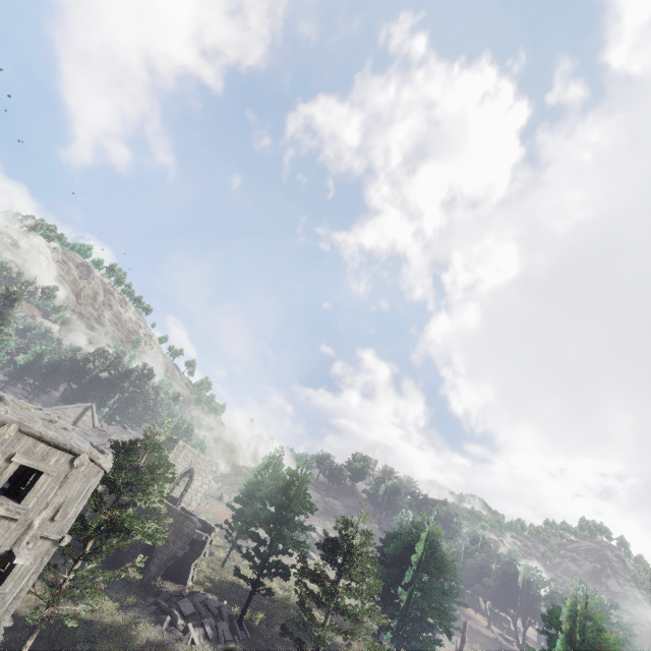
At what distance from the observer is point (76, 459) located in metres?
10.5

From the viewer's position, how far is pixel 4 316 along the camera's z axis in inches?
1544

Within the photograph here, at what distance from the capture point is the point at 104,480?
15594 millimetres

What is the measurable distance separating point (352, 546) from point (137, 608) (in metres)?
14.3

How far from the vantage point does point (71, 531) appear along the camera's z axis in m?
13.5

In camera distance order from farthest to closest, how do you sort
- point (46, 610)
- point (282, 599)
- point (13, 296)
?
point (13, 296), point (282, 599), point (46, 610)

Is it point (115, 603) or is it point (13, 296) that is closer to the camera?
point (115, 603)

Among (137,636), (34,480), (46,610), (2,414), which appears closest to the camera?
(2,414)

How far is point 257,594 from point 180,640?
12.6 m

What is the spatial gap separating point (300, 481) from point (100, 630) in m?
14.0

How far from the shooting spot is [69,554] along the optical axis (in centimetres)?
1364

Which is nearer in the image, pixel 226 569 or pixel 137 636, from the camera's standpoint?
pixel 137 636

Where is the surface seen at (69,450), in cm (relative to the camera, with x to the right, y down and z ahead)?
(-812, 396, 1034)

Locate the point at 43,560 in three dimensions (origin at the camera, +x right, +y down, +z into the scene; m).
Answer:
(-10.08, 8.41, 11.62)

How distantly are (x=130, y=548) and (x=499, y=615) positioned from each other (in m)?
78.0

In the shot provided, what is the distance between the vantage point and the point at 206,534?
26.4 m

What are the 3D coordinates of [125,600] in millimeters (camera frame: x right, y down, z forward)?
(-12684, 17461, 20656)

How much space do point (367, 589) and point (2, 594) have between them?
15.2 meters

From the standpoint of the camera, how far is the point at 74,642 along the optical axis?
15.9m

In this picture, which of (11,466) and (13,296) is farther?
(13,296)

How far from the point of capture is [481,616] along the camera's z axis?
212ft

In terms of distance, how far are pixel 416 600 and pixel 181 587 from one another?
56.4 feet

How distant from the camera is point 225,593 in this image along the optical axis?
26500 millimetres
